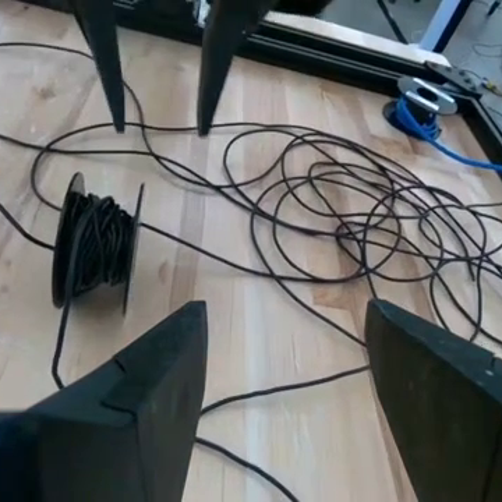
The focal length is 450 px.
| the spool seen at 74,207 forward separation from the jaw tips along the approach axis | 4 inches |
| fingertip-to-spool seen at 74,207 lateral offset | 4 inches to the left |
